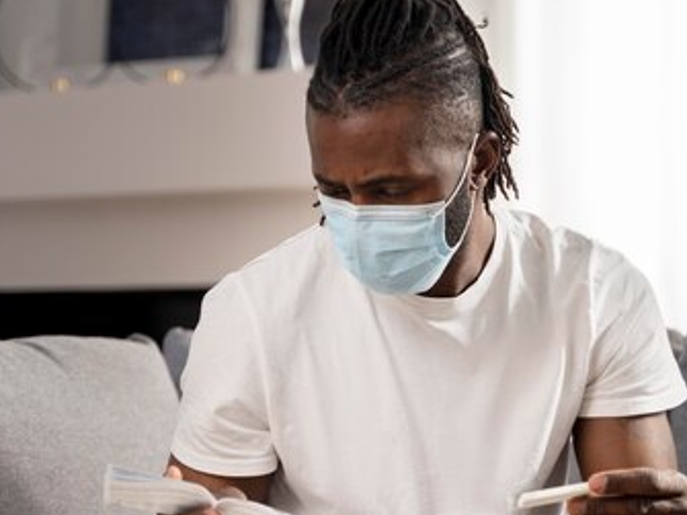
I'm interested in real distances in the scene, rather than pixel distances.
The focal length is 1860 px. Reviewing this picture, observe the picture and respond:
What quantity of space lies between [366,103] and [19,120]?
2.46m

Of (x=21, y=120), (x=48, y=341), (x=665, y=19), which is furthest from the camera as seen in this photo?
(x=21, y=120)

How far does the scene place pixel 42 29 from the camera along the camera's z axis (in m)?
4.24

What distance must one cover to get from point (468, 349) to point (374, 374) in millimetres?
93

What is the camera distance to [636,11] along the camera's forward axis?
3.41m

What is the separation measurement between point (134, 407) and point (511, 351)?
0.62 meters

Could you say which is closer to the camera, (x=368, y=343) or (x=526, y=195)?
(x=368, y=343)

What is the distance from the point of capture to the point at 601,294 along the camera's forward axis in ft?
5.91

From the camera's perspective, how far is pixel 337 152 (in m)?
1.67

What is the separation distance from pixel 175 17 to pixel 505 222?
2320 millimetres

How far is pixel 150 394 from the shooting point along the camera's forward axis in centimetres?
228

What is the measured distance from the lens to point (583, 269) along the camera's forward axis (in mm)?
1820

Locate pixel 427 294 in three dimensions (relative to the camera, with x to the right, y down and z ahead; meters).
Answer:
(0.08, 0.04, 1.79)

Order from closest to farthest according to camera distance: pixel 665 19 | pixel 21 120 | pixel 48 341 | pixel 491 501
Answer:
pixel 491 501, pixel 48 341, pixel 665 19, pixel 21 120

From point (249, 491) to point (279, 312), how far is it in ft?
0.56

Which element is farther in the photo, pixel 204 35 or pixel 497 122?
pixel 204 35

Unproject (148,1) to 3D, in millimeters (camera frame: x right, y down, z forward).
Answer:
(-425, -559, 4113)

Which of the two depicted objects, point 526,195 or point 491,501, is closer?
point 491,501

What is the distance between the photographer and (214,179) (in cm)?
378

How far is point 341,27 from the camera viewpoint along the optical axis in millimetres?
1744

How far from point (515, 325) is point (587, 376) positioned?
0.28 ft

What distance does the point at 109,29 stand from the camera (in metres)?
4.18

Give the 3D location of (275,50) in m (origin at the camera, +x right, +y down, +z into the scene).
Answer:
(-0.14, -0.43, 3.93)
